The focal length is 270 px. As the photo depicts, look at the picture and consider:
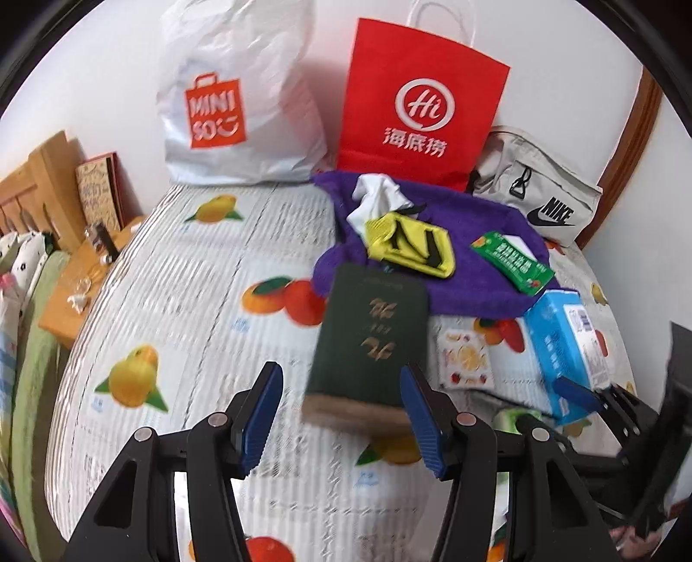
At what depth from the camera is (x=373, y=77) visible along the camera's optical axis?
267mm

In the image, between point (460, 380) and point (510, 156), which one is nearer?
point (460, 380)

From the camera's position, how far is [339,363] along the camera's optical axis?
0.16 meters

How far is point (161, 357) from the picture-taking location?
7.88 inches

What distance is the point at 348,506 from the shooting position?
6.21 inches

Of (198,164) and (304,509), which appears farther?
(198,164)

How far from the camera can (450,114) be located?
29.5cm

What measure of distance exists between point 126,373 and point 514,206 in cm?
60.9

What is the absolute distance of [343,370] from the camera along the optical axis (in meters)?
0.16

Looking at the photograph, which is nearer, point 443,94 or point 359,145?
point 443,94

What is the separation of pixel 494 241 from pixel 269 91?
358mm

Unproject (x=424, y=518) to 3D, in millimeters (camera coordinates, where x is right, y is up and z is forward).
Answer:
(68, -178, 155)

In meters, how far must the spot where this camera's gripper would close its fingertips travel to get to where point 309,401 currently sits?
0.04

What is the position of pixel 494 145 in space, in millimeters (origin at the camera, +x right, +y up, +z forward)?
(275, 277, 359)

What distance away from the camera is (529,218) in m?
0.40

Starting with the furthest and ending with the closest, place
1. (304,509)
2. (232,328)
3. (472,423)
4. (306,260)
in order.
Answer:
(306,260), (232,328), (304,509), (472,423)

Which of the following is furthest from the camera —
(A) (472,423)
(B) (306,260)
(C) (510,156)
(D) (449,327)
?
(C) (510,156)

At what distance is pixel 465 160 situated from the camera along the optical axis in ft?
1.17

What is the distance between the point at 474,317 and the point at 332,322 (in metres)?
0.19

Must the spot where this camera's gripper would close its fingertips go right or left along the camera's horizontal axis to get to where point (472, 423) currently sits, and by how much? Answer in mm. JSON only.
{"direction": "right", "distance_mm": 42}

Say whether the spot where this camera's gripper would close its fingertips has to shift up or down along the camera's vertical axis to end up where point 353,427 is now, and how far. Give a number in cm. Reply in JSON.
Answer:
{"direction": "down", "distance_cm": 5.3}

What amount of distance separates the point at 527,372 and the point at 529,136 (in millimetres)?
391

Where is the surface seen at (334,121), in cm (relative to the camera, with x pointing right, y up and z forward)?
(-1.3, 32.2, 40.1)

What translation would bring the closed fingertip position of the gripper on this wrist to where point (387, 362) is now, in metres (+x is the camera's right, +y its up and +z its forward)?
(0.030, -0.006, 0.037)

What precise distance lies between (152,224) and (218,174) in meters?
0.12

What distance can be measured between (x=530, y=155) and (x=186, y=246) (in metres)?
0.56

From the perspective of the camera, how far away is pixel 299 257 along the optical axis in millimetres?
291
